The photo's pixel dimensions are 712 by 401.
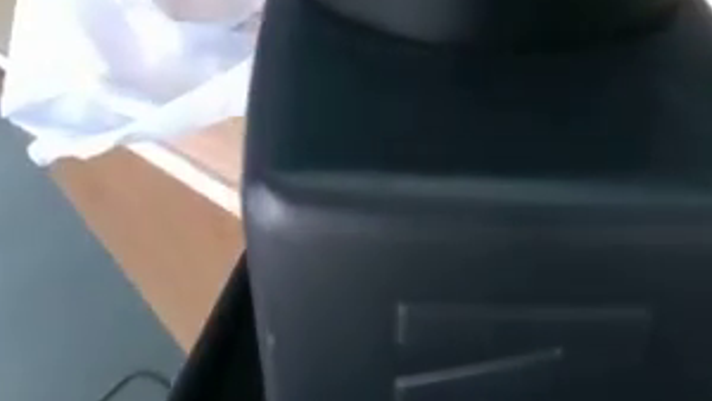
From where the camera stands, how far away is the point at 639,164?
0.051 m

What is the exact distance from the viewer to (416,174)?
0.051m

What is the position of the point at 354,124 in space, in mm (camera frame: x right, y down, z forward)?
(0, -5, 53)

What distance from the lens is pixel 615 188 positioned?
0.050m

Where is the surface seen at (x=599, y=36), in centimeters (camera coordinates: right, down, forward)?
(1.9, -1.2, 6.0)

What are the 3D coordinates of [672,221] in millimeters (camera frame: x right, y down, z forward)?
(21, 1, 50)

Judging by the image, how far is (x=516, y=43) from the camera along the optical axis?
59 millimetres

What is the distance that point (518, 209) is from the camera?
1.97 inches

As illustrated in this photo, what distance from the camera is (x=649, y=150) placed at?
5.2cm

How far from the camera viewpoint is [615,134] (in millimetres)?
53

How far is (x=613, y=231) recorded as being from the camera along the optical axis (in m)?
0.050

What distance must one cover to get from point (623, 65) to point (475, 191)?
0.060ft

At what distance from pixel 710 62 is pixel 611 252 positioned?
0.065 ft

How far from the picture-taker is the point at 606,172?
0.166 feet
